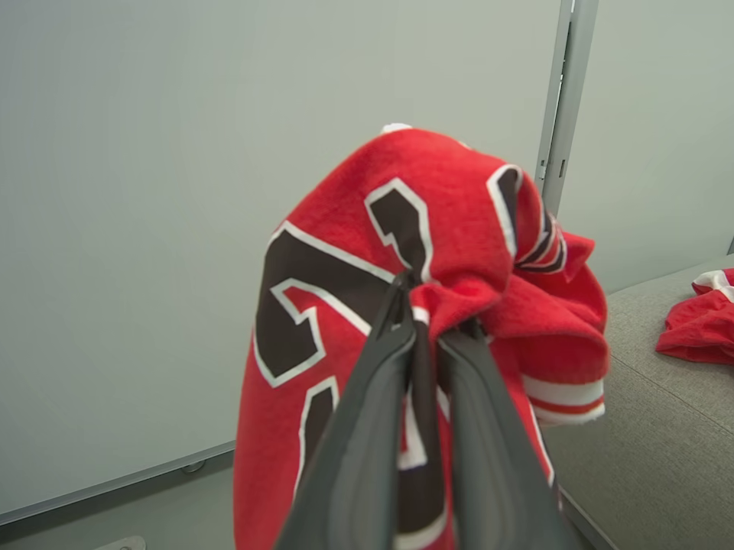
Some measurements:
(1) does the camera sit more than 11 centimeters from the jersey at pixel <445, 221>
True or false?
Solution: false
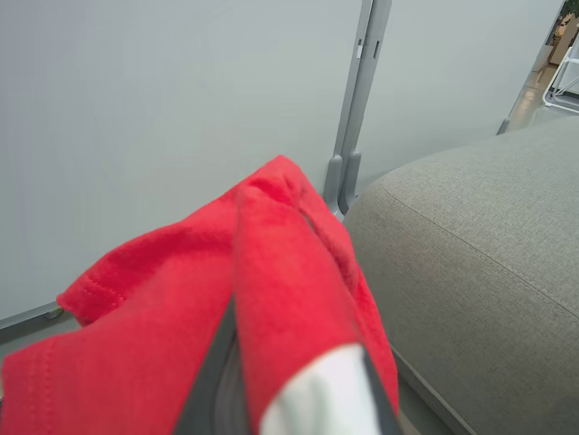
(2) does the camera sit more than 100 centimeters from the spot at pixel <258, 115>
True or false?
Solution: false
